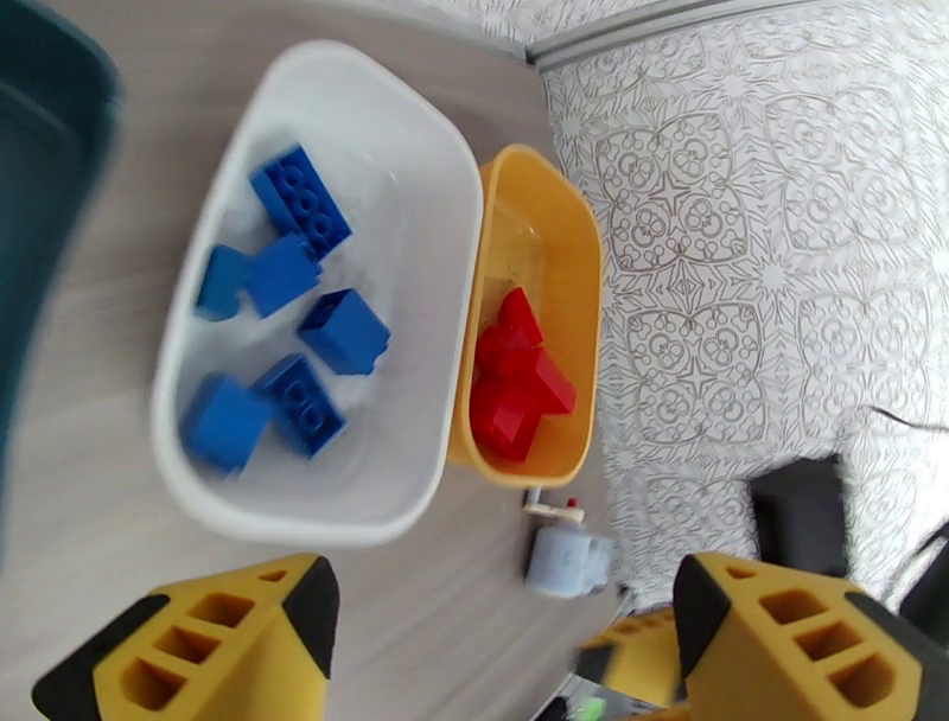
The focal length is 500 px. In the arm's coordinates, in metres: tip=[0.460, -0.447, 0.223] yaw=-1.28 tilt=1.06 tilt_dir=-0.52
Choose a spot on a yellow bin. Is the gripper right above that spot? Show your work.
Yellow bin: pixel (532, 267)
Spot straight below the gripper: (223, 504)
Gap right in the image: about 0.300 m
Gap up in the image: about 0.188 m
Image right, in the arm's axes = (cos(yaw), sin(yaw)) = (cos(-1.28), sin(-1.28)) = (0.287, -0.958)
Image up, in the arm's axes = (-sin(yaw), cos(yaw)) = (0.958, 0.287)
Move = gap right * image right + gap up * image up = 0.300 * (0.287, -0.958) + 0.188 * (0.958, 0.287) = (0.266, -0.233) m
New position = tip + move = (0.460, -0.447) + (0.266, -0.233) = (0.726, -0.680) m
Distance to move = sqrt(0.266^2 + (-0.233)^2) = 0.354 m
Lined up (within 0.02 m)? 0.354 >= 0.02, so no
